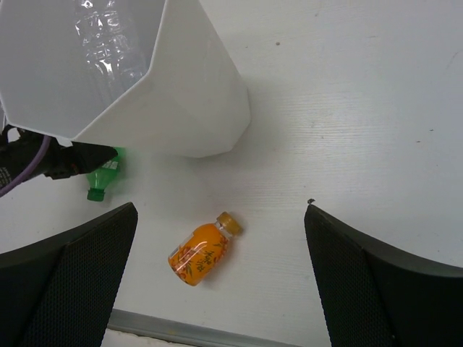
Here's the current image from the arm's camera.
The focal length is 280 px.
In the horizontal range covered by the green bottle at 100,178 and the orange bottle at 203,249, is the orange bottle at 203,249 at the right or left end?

right

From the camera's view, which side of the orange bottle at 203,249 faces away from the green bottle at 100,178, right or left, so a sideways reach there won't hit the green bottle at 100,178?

right

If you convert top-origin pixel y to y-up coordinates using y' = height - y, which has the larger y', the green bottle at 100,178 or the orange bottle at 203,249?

the green bottle

